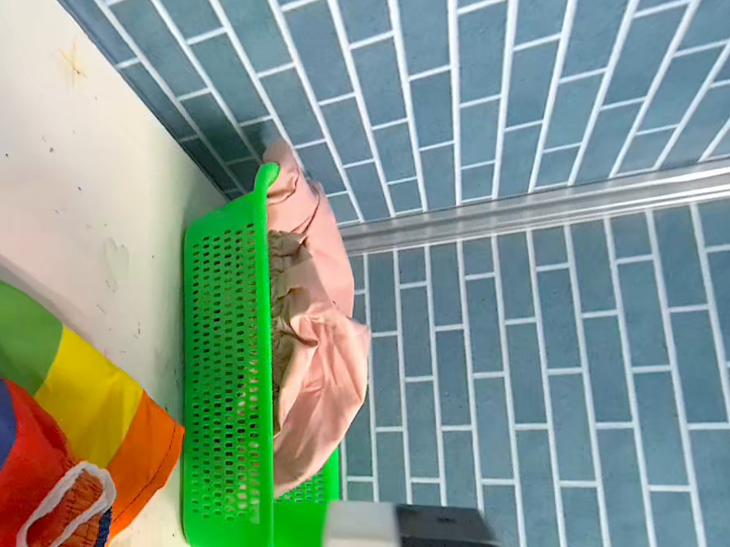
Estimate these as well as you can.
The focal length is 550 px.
Note to self: check how much farther pixel (641,525) is from the camera than pixel (424,58). Measure in inches. 7 inches.
Distance from pixel (433,290) to pixel (705,204) (inches)? 12 inches.
Find the distance between pixel (441,345) and the camera. Measure in inches. 33 inches.
For this image, determine the depth of pixel (433,290). Measure in inches. 34 inches.
Estimate the distance between the camera and pixel (705,204). Measure in inches. 32 inches.
